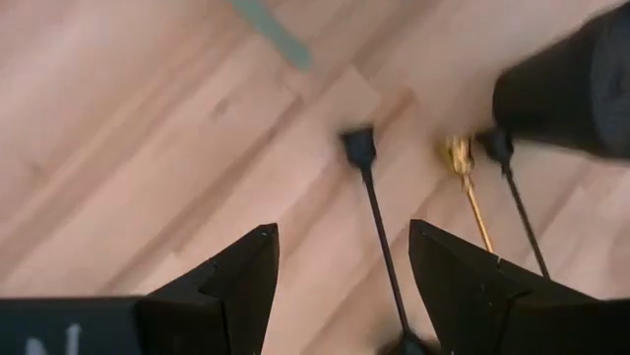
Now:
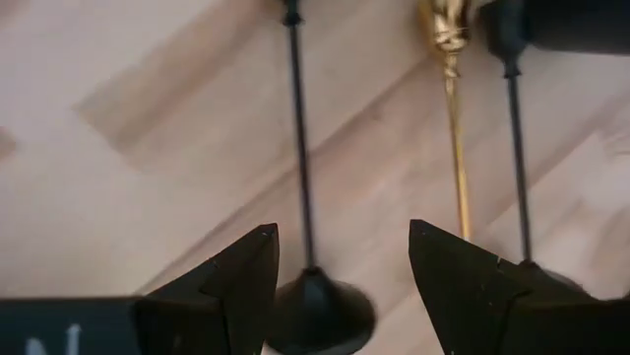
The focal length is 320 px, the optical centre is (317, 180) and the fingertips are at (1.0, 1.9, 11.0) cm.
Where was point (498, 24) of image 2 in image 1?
[491, 142]
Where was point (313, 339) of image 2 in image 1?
out of view
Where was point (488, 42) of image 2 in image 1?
[486, 152]
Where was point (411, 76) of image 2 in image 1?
[441, 189]
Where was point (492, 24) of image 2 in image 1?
[487, 142]
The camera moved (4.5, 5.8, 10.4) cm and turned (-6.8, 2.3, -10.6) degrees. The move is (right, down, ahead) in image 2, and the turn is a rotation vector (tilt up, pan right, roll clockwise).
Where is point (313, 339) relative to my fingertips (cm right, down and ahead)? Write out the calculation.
Same point in image 1: out of view, so can't triangulate
Depth by eye ~ 16.4 cm
Right of the camera = (x - centre x) * depth / focal length = (313 - 317) * 16.4 / 320 = -0.2 cm
Down from the camera = (y - centre y) * depth / focal length = (339 - 180) * 16.4 / 320 = 8.1 cm
From the fingertips = (right, down, depth) - fingertips = (-0.2, 8.1, 16.4) - (1.0, 1.9, 11.0) = (-1.2, 6.2, 5.4) cm
Between the fingers? no
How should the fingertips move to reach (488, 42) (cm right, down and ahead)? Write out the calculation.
Same point in image 1: (486, 152)
Lens distortion: small
Without the rotation = (486, 152) rotated by (6.8, -2.3, 10.6) degrees = (478, 145)
Disparity in y = 145 - 42 = 103 px
Pixels from centre = 145 - 180 = -35 px
Depth = (focal length * move down - pixels from centre * move ahead) / disparity = (320 * 5.8 - (-35) * 10.4) / 103 = (1856 - (-364)) / 103 = 2220 / 103 = 21.6 cm
Right of the camera ~ 11.7 cm
Down from the camera ~ -9.4 cm
From the fingertips = (right, down, depth) - fingertips = (11.7, -9.4, 21.6) - (1.0, 1.9, 11.0) = (10.7, -11.3, 10.6) cm
Between the fingers? no
